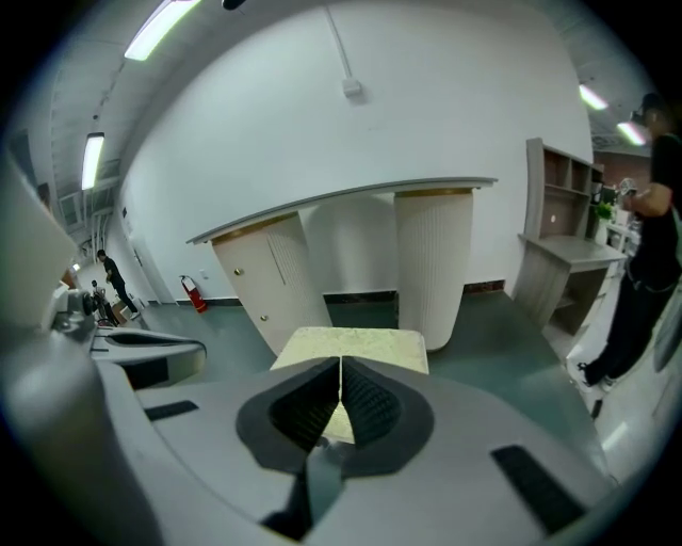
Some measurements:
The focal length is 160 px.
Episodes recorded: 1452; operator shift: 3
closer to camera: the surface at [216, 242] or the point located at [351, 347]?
Looks like the point located at [351, 347].

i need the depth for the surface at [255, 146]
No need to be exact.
The camera is 772mm from the surface at [255, 146].

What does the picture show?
A fisheye view over a gripper of a desk with two rounded white pedestals against a white wall, with people standing off to the sides.

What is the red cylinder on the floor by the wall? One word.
Extinguisher

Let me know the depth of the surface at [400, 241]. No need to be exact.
Roughly 596mm from the viewpoint.

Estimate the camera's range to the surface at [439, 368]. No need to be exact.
The camera is 638mm from the surface at [439, 368].

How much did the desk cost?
Can't tell from the photo.

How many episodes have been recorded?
1452 episodes have been recorded.

